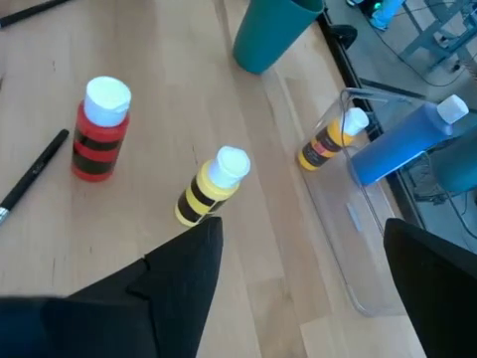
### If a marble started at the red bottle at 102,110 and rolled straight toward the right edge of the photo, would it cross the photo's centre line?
Yes

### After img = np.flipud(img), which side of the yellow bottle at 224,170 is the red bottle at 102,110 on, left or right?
Left

